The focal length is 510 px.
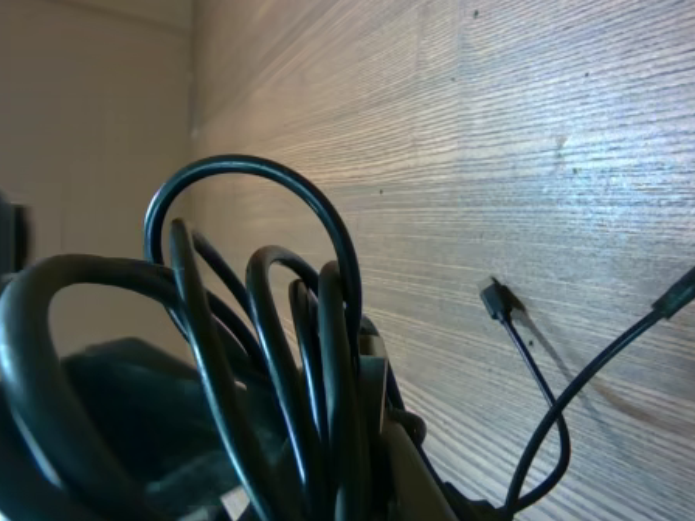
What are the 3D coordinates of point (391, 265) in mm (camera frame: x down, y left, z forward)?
(3, -28, 315)

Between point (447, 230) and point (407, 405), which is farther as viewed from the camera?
point (407, 405)

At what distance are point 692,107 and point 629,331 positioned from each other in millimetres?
78

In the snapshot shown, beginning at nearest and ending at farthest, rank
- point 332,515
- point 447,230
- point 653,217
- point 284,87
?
point 332,515, point 653,217, point 447,230, point 284,87

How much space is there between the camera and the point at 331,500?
0.260ft

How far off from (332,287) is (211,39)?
0.69 meters

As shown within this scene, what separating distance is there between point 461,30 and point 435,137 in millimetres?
55

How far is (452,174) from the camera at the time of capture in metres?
0.27

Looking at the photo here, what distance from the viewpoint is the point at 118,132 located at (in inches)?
30.34

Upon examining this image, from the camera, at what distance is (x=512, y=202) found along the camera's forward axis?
23.0 centimetres

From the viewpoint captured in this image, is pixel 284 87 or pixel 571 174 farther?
pixel 284 87

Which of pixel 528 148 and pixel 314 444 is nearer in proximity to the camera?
pixel 314 444

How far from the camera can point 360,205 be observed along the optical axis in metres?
0.35

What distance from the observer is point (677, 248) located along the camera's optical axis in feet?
0.55

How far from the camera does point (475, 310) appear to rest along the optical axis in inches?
9.91

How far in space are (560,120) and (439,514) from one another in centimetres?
18.8

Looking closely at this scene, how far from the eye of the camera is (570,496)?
0.20m

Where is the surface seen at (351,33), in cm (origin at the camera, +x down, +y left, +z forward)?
(-16.3, -0.3, 36.0)

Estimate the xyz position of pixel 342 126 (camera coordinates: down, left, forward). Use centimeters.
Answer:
(-9.9, 0.4, 37.2)

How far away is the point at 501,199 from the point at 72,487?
0.21 meters

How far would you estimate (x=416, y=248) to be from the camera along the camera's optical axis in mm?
293

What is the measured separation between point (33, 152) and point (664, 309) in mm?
806

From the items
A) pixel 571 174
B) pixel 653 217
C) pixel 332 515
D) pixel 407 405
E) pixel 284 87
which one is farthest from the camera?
pixel 284 87
